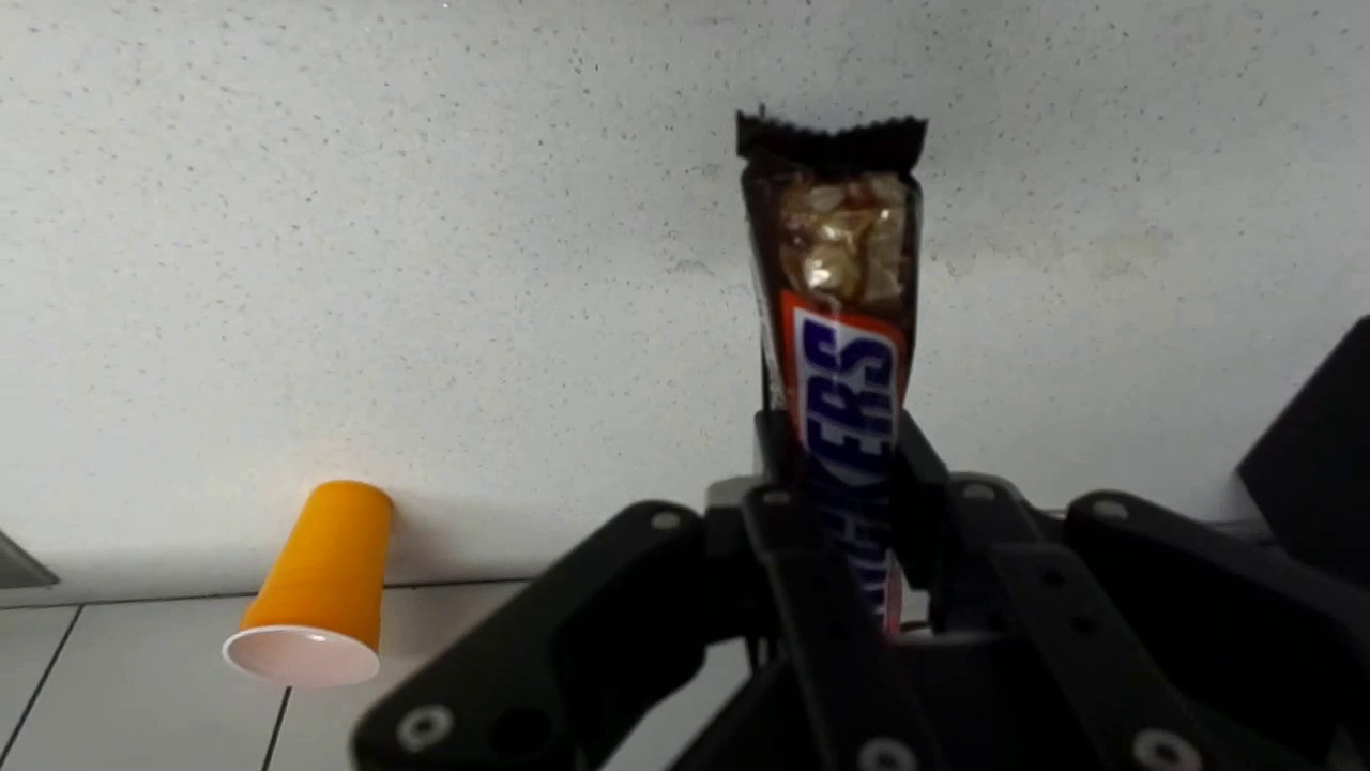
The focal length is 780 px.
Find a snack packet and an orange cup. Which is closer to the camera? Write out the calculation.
Snack packet: pixel (849, 368), depth ≈ 14.1 cm
Orange cup: pixel (326, 568), depth ≈ 49.8 cm
Depths: 14.1 < 49.8
Closer: snack packet
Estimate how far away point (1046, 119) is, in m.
0.365
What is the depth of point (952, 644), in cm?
9.4
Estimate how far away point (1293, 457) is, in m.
0.519
